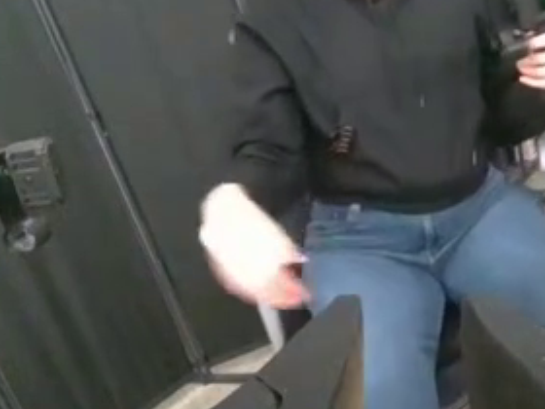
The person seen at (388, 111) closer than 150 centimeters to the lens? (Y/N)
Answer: Y
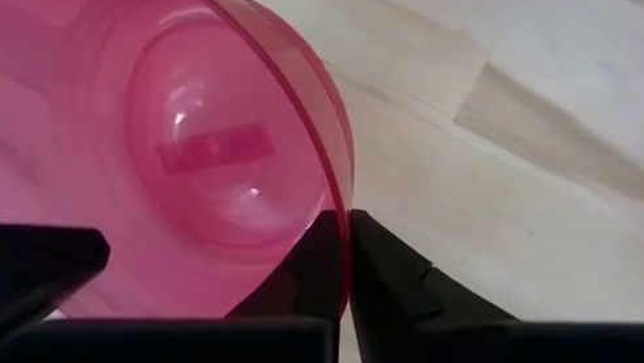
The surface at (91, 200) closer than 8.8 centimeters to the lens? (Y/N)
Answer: N
